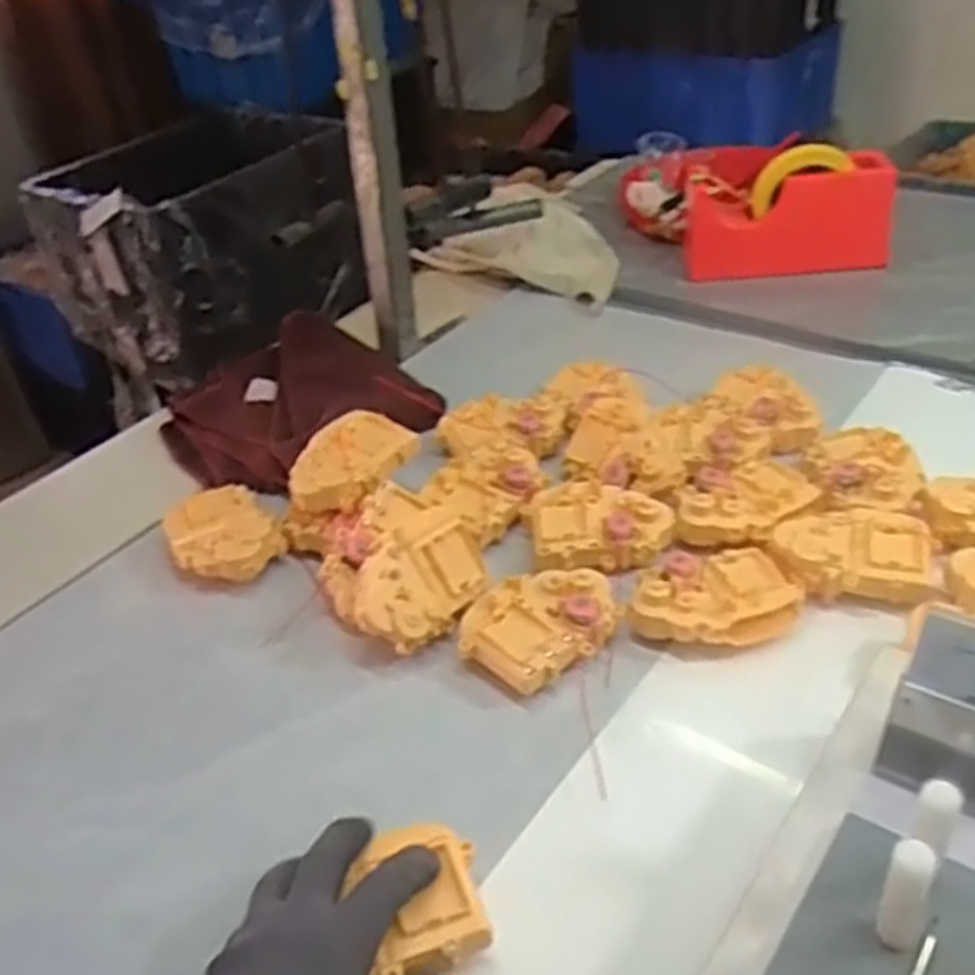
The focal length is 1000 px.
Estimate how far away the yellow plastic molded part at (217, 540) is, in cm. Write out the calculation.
Edges: (164, 537), (286, 537)
True size ~ 8.8 cm
Size in pixels = 286 - 164 = 122 px
Depth = focal length * true size / size in pixels = 1000 * 8.8 / 122 = 72.1 cm
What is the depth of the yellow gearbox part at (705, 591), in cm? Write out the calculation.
Edges: (631, 598), (804, 598)
True size ~ 10.9 cm
Size in pixels = 804 - 631 = 173 px
Depth = focal length * true size / size in pixels = 1000 * 10.9 / 173 = 63.0 cm
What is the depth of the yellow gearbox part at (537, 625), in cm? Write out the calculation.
Edges: (476, 665), (605, 576)
True size ~ 9.8 cm
Size in pixels = sqrt((605 - 476)**2 + (665 - 576)**2) = 157 px
Depth = focal length * true size / size in pixels = 1000 * 9.8 / 157 = 62.4 cm
